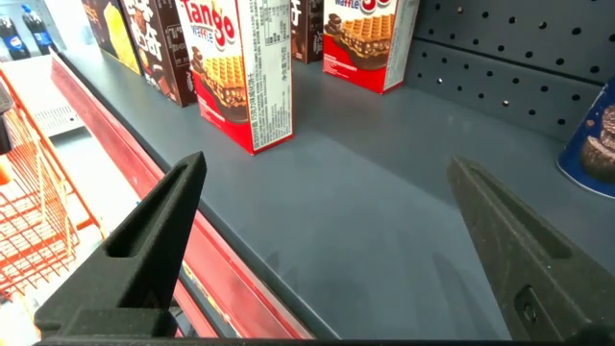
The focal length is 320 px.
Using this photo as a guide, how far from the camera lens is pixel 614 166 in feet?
0.63
